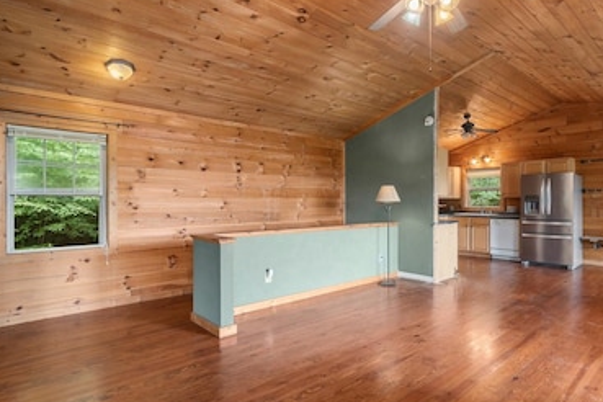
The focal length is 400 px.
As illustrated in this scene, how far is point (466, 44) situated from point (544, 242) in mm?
4212

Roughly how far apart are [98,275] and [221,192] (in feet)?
5.72

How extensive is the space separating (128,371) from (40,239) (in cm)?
231

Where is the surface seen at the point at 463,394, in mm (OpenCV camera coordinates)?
(1052, 1243, 2470)

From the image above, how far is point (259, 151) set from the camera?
241 inches

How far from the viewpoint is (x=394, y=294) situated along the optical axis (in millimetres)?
5063

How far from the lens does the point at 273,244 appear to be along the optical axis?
4.58 m

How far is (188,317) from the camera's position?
4.41 m

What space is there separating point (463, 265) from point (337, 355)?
473 cm

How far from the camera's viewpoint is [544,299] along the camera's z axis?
4567mm

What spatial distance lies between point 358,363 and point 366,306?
159cm

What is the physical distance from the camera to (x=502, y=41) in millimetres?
4234

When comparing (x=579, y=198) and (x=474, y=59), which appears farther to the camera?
(x=579, y=198)

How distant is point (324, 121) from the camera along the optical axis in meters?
6.30

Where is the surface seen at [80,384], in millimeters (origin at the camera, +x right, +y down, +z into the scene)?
(-1449, 1241, 2958)

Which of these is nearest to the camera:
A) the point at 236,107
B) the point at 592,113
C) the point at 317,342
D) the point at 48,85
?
the point at 317,342

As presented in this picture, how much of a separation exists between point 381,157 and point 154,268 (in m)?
3.67

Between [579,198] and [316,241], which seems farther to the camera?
[579,198]

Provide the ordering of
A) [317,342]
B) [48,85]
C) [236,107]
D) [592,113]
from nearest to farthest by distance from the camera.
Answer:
[317,342] → [48,85] → [236,107] → [592,113]

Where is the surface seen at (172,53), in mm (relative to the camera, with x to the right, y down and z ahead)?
(-1215, -1446, 4159)

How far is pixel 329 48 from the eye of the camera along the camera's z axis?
4.38 metres

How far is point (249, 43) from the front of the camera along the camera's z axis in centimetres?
414

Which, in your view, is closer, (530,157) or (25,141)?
(25,141)
